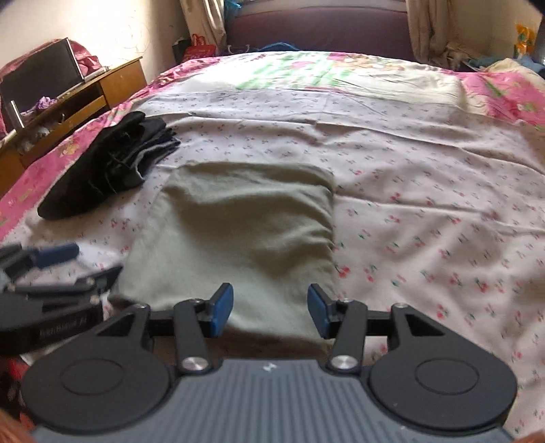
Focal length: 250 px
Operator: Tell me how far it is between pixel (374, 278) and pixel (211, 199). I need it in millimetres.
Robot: Around 177 mm, point to point.
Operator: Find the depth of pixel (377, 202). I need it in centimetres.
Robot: Somewhere near 28.4 cm.
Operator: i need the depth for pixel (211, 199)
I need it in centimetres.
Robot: It's about 25.0 cm away.
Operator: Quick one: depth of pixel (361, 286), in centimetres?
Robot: Looks like 21.5 cm.
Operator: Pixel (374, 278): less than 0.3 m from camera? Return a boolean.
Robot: True
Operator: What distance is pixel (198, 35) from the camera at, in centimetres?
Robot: Roughly 181.3 cm.
